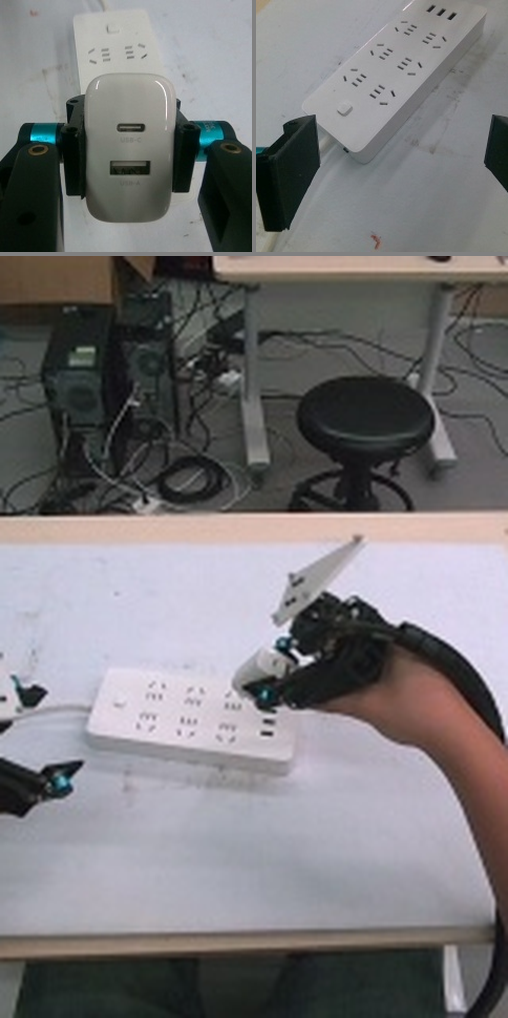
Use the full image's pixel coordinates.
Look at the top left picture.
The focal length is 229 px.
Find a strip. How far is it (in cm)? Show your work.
Pixel: (117, 47)
Endpoints: (76, 55), (154, 36)
Size in the image = sqrt((154 - 76)**2 + (55 - 36)**2) = 80 px
True size ~ 8.6 cm
Distance = focal length * true size / size in the image = 229 * 8.6 / 80 = 24.6 cm
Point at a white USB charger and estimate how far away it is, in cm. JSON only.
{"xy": [128, 144], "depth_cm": 9.0}
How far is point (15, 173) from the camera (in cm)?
6.5
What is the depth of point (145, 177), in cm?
9.1
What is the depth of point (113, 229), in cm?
20.5
